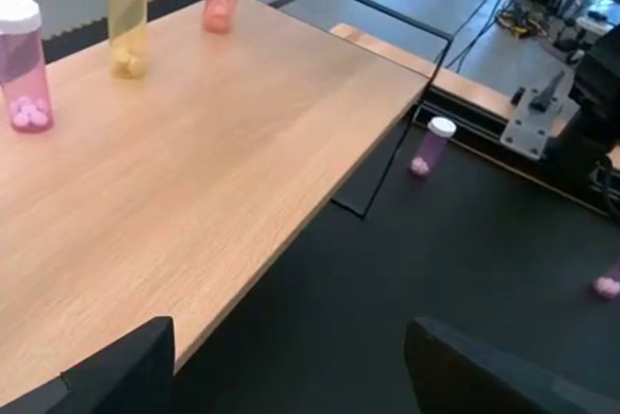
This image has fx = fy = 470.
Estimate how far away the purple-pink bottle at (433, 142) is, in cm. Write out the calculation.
Physical size ≈ 6.5 cm
Edges: (418, 174), (446, 119)
Size in the image = √((446 - 418)² + (174 - 119)²) = 62 px
Distance = focal length × physical size / size in the image = 470 × 6.5 / 62 = 49.3 cm
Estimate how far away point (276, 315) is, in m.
0.380
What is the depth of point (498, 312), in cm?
41.8
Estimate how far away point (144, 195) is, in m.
0.235
